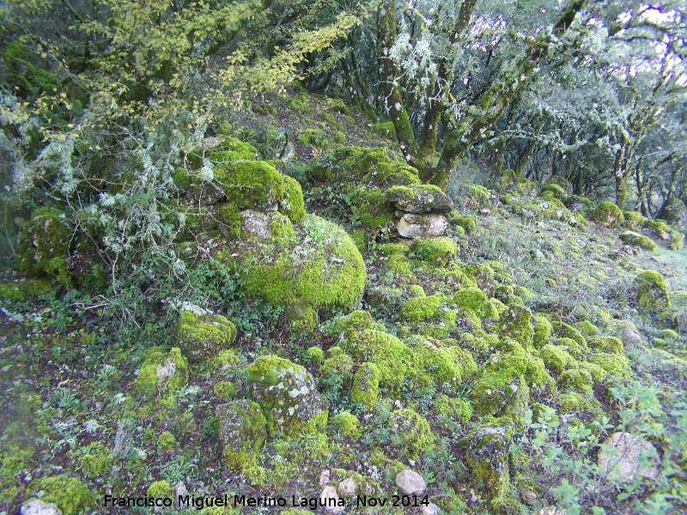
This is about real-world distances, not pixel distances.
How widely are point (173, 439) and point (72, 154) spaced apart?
3.92 metres

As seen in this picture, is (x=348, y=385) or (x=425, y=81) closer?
(x=348, y=385)

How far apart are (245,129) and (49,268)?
15.1 ft

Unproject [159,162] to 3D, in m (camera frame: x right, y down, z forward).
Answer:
(-2.43, -1.25, 5.16)

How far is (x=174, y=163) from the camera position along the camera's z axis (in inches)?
219

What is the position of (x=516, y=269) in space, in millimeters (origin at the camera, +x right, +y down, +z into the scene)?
(3362, 225, 7617)

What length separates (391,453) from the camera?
357cm

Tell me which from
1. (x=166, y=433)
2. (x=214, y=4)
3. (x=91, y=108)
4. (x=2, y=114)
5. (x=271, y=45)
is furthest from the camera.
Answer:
(x=271, y=45)

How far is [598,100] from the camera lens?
13375mm

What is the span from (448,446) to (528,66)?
25.7ft

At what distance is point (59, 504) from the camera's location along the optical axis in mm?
2688

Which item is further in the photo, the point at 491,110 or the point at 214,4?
the point at 491,110

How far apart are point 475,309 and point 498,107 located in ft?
16.5

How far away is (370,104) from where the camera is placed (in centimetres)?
1593

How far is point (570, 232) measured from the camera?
440 inches

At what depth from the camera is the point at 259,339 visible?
15.3 ft

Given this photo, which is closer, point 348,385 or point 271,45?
point 348,385

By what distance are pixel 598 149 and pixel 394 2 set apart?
13175mm

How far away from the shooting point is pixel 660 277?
7.50 meters

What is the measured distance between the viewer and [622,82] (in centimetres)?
1336

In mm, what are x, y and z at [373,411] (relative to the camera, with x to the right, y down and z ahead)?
(307, 1550, 3941)

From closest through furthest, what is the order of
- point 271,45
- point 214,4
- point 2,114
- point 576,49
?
point 2,114
point 214,4
point 576,49
point 271,45

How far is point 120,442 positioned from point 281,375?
138 cm
